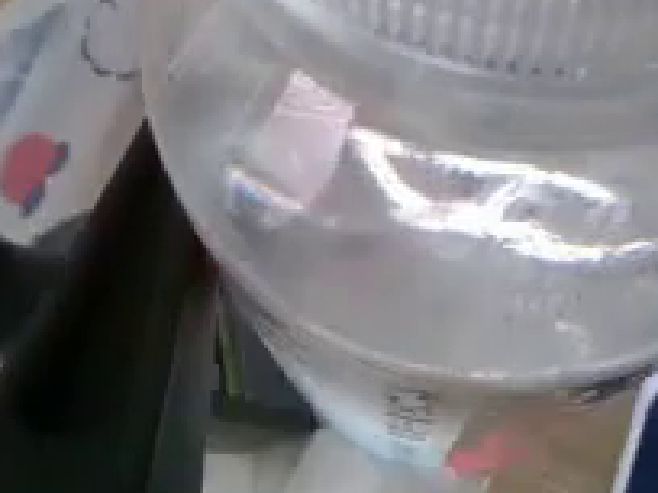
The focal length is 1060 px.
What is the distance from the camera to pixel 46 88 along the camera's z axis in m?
0.38

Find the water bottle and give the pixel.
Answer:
(537, 204)

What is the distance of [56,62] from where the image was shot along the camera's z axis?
0.39 m

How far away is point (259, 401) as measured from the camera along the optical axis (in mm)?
324

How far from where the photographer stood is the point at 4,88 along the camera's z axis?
373 mm

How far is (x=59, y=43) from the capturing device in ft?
1.27

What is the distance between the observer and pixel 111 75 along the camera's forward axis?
39.7 centimetres
